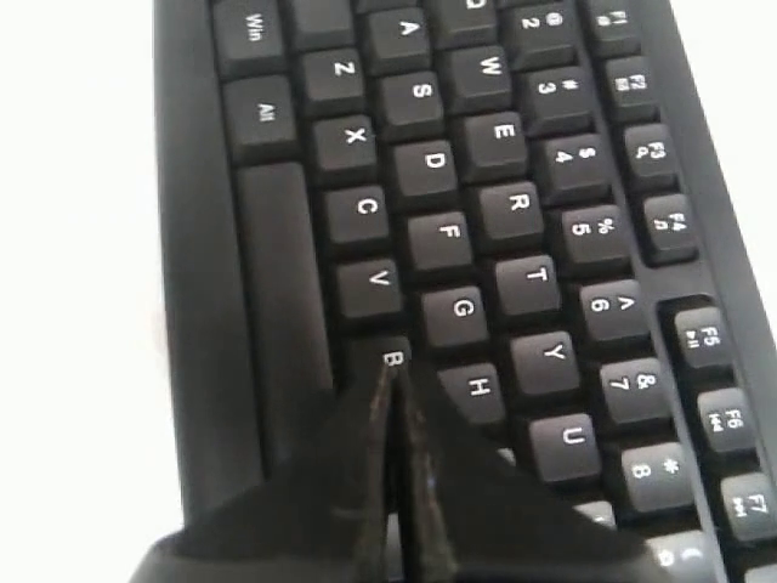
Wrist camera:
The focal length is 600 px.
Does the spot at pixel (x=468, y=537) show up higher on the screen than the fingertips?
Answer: No.
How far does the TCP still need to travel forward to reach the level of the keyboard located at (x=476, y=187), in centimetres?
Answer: 4.5 centimetres.
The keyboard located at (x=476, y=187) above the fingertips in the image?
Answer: Yes.
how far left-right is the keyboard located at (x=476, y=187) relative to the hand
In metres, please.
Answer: Right 0.021 metres.
